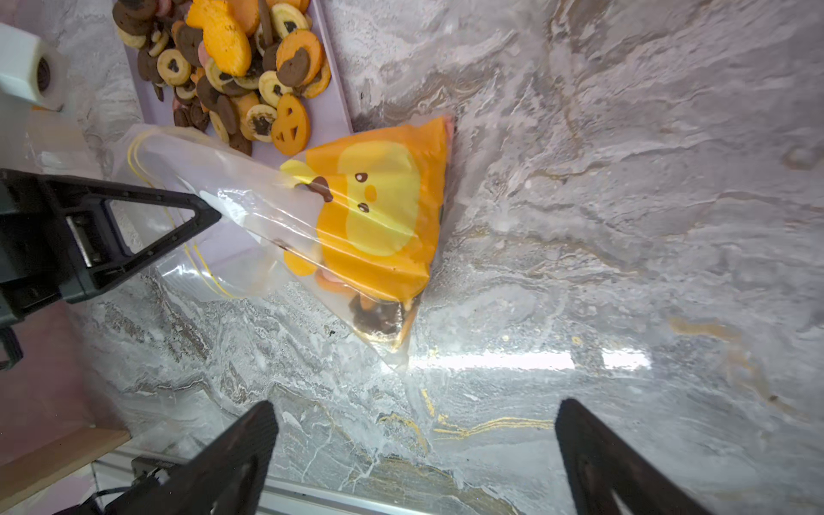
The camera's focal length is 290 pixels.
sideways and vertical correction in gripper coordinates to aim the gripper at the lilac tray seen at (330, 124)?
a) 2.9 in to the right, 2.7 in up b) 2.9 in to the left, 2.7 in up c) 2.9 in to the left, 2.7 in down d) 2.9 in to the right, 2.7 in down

b) 2.9 in to the left, 2.7 in up

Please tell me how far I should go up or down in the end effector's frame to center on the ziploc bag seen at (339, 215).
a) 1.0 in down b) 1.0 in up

b) 1.0 in up

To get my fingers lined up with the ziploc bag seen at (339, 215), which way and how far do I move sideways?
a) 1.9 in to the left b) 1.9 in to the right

a) 1.9 in to the left

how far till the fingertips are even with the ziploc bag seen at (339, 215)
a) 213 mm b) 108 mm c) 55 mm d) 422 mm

b) 108 mm

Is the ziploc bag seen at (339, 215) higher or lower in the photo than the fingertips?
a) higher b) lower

a) higher

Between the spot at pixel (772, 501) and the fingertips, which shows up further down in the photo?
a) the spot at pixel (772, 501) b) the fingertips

a) the spot at pixel (772, 501)

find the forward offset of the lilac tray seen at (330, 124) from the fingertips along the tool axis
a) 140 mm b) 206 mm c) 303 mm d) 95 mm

b) 206 mm

